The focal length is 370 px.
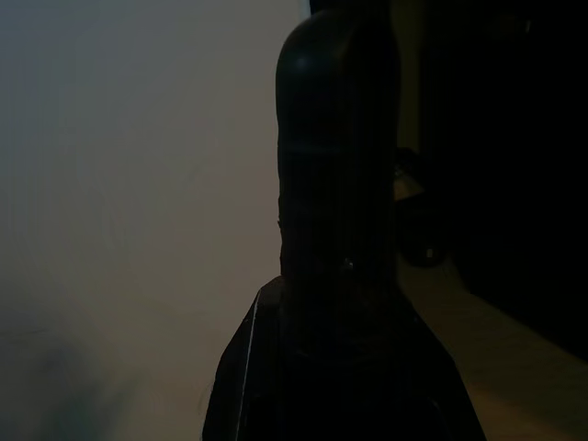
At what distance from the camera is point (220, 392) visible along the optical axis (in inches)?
2.65

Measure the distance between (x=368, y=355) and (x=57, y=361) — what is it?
279 mm

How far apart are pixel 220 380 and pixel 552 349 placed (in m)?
1.048

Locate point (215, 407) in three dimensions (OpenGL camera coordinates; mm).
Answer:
(-14, -34, -66)

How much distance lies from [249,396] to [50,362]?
272 mm

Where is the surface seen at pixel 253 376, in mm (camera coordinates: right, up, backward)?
(-7, -28, -66)

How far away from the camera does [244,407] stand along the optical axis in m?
0.062

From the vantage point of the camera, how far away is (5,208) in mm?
231

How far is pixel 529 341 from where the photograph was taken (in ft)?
2.872

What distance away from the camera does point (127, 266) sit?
247 mm

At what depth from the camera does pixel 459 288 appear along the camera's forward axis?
0.897 m

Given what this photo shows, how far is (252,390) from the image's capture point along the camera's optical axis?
64 millimetres

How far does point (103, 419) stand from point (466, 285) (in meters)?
0.840

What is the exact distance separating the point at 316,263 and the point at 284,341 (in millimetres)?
17

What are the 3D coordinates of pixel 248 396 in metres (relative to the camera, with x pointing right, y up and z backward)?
(-0.008, -0.031, -0.063)

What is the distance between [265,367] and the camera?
6.7 centimetres

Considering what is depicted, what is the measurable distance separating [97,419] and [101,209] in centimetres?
16.6

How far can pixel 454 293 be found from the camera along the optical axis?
2.927 ft
